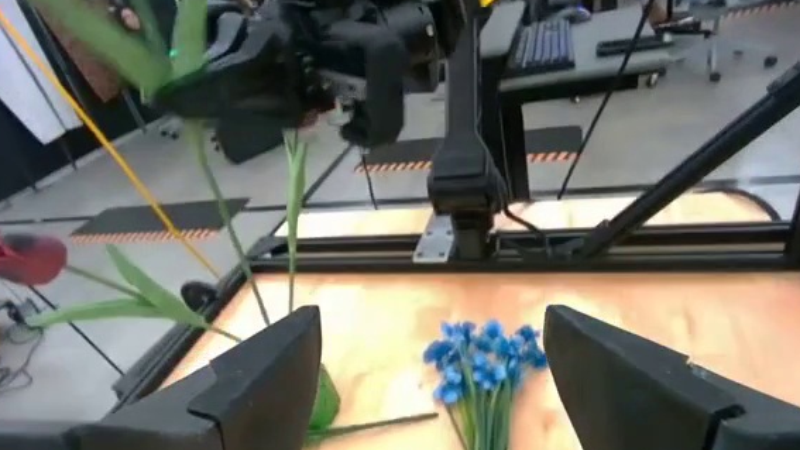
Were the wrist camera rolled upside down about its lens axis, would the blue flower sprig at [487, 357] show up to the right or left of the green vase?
left

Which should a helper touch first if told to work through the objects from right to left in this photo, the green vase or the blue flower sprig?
the blue flower sprig

